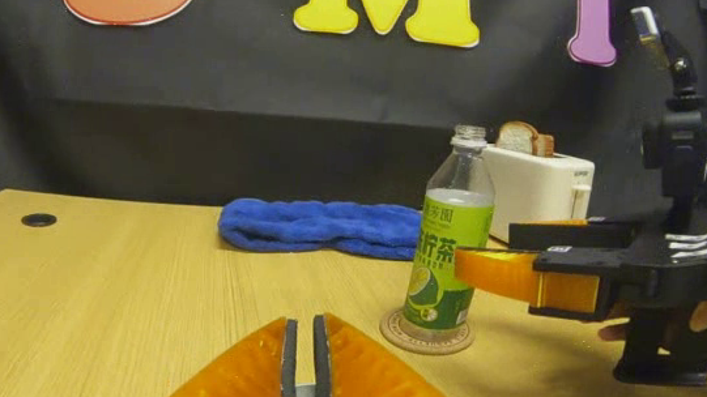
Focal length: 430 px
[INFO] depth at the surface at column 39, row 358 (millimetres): 226
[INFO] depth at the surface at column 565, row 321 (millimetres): 389
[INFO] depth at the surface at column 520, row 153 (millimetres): 588
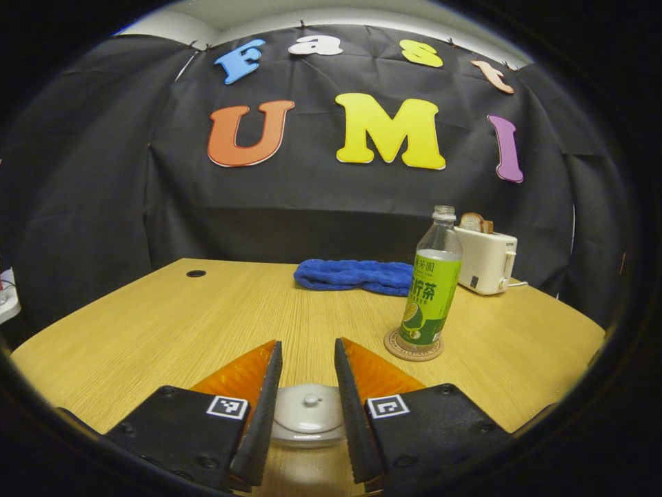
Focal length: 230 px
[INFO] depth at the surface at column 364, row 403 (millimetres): 69
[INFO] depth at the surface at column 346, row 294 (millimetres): 451
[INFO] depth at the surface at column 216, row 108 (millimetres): 582
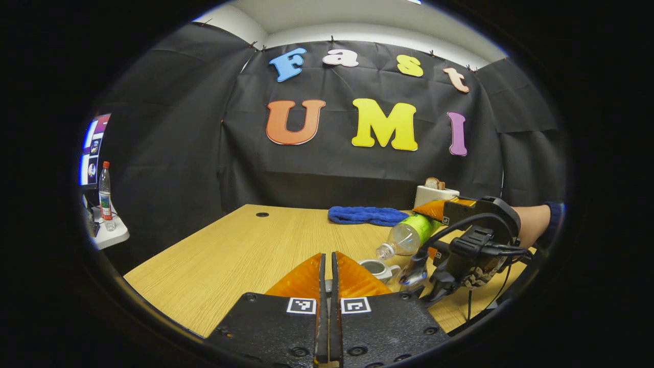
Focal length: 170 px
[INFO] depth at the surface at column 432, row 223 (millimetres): 222
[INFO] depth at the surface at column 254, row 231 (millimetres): 453
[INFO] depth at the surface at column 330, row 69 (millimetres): 746
